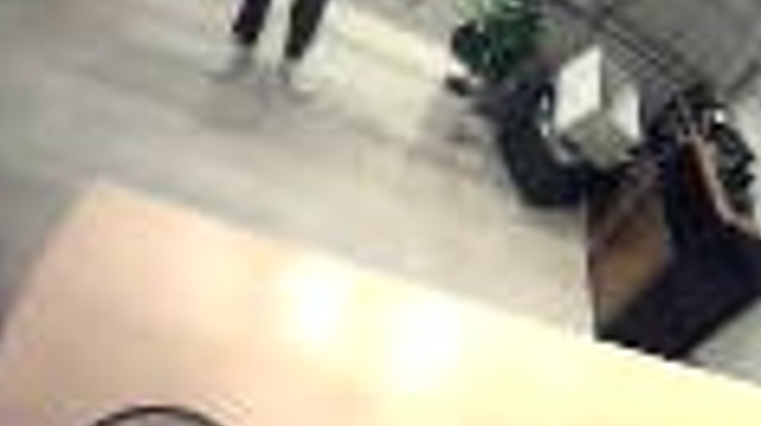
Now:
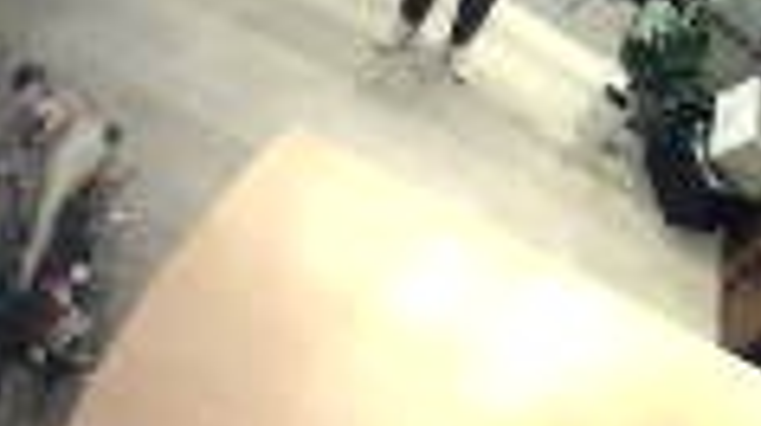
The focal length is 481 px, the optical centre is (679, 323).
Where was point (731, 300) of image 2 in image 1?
[599, 273]
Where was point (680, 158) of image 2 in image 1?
[530, 137]
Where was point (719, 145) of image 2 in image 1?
[564, 118]
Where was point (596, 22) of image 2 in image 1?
[441, 12]
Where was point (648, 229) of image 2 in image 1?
[506, 214]
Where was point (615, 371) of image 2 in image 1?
[393, 356]
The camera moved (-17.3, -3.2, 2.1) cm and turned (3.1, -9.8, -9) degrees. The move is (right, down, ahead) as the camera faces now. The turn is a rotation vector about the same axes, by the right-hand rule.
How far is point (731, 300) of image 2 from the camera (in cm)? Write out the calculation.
Same point in image 1: (599, 273)
Lens distortion: small
With the camera's turn undone = (599, 273) rotated by (-3.1, 9.8, 9) degrees = (688, 294)
Disparity in x = 688 - 731 = -43 px
Pixels from centre = 688 - 679 = 9 px
Depth = (focal length × move right - pixels from centre × move ahead) / disparity = (481 × (-17.3) - 9 × 2.1) / (-43) = (-8321.3 - 18.9) / (-43) = -8340.2 / (-43) = 194.0 cm
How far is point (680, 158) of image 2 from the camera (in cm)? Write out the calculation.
Same point in image 1: (530, 137)
Lens distortion: too large to triangulate
Depth ≈ 196.1 cm
